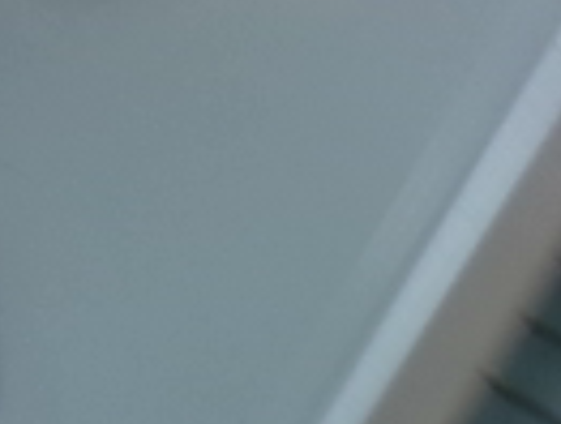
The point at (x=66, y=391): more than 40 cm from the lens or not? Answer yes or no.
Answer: No.
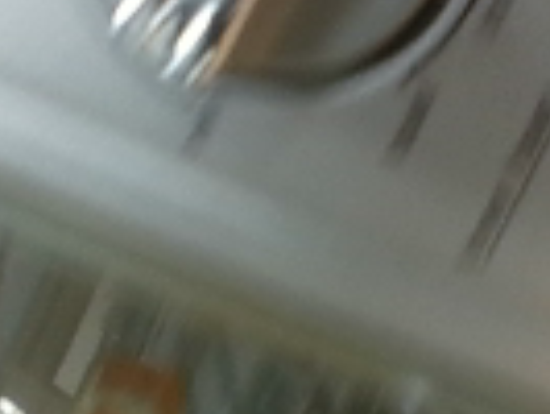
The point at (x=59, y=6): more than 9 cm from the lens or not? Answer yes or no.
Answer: Yes.
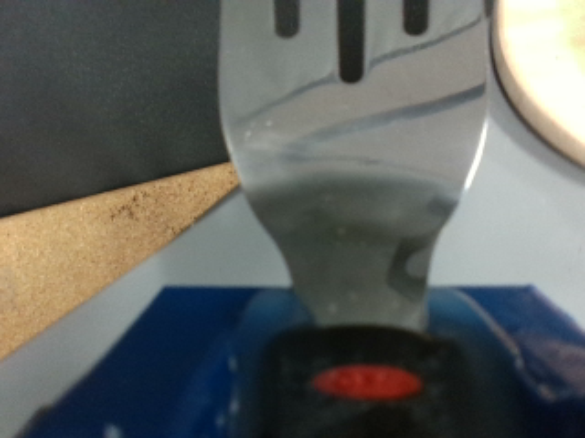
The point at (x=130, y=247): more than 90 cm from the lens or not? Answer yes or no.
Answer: No.
